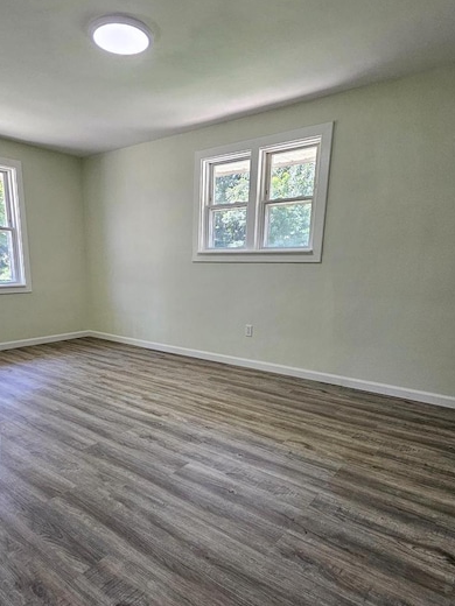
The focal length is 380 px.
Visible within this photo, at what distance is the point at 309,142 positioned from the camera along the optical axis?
400cm

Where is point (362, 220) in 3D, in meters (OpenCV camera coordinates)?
(1.16, -0.68, 3.71)

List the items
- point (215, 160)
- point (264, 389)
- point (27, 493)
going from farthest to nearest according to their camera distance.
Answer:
point (215, 160)
point (264, 389)
point (27, 493)

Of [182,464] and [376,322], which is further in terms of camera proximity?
[376,322]

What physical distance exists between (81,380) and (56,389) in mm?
335

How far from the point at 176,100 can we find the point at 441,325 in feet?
10.1

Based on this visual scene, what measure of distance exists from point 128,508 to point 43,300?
430cm

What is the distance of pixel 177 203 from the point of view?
4776mm

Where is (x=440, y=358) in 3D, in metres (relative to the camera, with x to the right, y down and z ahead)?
(1.75, 0.52, 3.37)

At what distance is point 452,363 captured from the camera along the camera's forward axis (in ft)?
10.9

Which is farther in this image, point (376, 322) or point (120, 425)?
point (376, 322)

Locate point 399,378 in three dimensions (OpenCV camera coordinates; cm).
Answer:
(152, 73, 354)

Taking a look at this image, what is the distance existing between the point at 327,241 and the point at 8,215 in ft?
13.0

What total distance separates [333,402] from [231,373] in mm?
1182

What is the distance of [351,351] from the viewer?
12.3ft

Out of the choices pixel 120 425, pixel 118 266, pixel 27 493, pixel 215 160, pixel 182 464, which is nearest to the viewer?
pixel 27 493

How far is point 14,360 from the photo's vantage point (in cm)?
420

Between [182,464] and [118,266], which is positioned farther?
[118,266]

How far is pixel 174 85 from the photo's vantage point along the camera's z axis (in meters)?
3.46

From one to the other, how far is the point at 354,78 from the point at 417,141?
721mm

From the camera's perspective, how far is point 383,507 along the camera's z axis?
71.7 inches

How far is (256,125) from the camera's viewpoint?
13.9ft

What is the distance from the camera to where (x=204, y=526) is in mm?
1571
